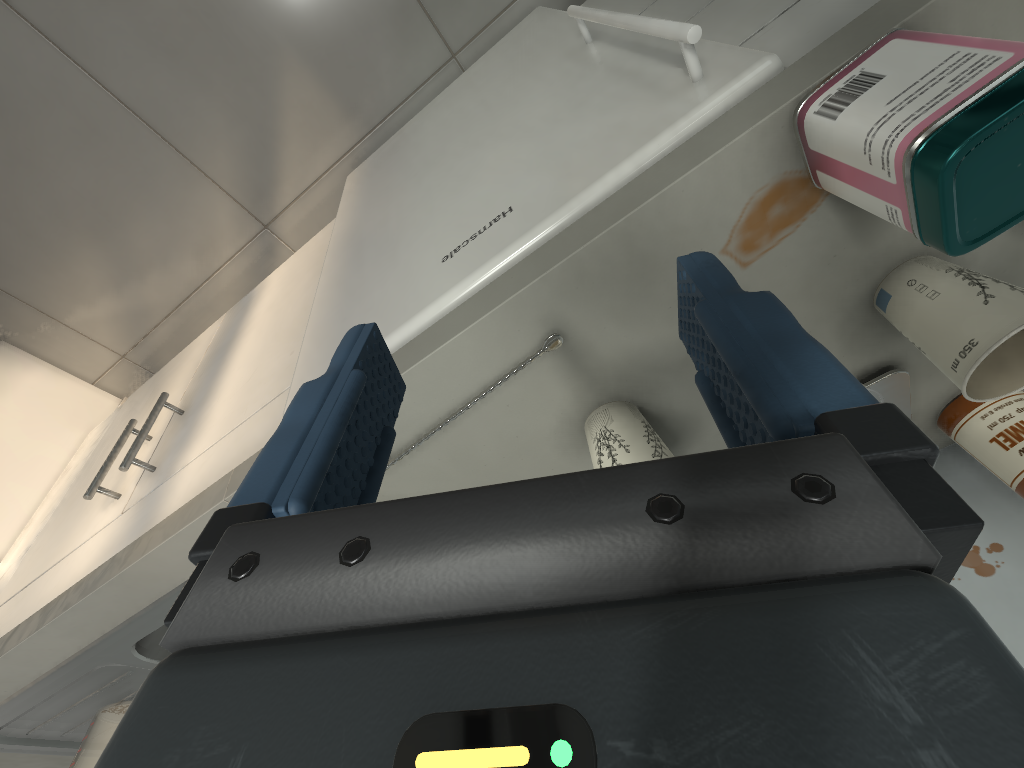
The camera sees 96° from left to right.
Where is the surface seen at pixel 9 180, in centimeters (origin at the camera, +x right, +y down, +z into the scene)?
(-108.5, -44.0, 100.3)

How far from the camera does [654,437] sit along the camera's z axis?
1.371 feet

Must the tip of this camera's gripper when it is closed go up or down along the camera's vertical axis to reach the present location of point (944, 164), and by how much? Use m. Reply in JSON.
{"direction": "up", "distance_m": 0.086}

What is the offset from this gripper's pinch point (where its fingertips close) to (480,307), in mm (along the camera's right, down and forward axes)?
(-31, -44, 225)

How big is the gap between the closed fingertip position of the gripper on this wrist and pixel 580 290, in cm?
22.7

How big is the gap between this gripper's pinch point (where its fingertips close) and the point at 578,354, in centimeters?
26.3

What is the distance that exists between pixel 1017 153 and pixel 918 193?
38 millimetres

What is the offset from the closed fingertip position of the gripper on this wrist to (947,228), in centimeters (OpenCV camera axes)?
(22.4, -6.4, 9.2)

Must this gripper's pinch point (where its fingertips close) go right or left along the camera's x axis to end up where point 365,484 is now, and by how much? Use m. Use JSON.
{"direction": "left", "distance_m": 0.044}

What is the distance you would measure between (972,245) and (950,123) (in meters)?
0.072

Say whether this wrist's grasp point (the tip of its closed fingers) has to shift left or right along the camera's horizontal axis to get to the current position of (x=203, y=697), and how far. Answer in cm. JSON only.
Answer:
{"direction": "left", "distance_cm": 4.1}

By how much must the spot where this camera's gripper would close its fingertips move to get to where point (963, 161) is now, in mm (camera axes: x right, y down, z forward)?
(210, -88, 69)

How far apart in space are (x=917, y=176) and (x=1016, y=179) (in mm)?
47

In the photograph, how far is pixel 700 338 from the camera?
0.127 m

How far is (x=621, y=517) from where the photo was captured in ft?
0.197

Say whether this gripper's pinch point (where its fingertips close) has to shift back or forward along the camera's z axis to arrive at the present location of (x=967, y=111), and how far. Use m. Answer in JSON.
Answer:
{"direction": "forward", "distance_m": 0.069}

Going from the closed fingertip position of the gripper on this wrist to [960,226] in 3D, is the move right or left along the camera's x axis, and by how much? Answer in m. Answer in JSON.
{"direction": "right", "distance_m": 0.233}

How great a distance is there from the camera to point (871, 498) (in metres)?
0.054

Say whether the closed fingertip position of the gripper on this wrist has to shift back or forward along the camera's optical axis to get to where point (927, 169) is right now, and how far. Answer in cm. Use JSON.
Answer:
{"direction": "forward", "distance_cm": 7.7}

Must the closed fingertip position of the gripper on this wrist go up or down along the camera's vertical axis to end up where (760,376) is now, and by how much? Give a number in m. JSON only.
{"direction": "down", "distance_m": 0.017}
